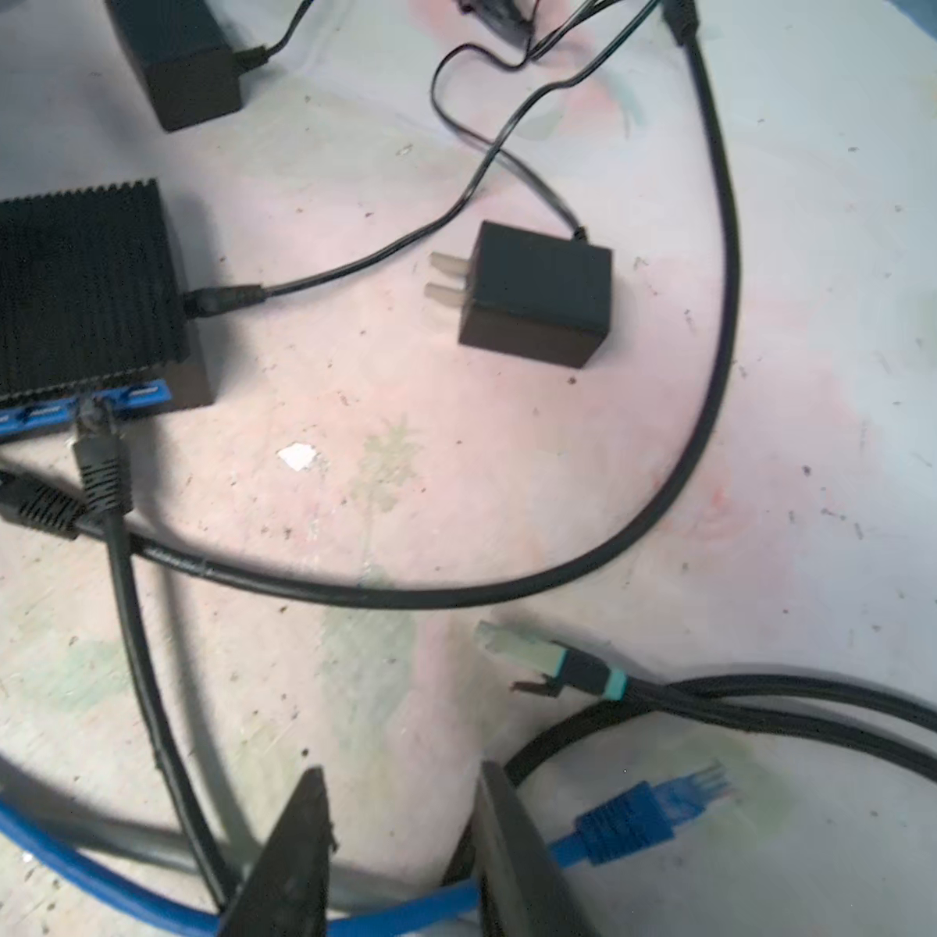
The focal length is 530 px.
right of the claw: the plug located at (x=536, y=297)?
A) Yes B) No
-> A
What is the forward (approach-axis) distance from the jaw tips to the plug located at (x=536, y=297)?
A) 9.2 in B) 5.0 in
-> B
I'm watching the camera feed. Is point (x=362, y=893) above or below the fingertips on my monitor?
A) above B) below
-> B
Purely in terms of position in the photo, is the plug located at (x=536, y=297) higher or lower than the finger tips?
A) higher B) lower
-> A
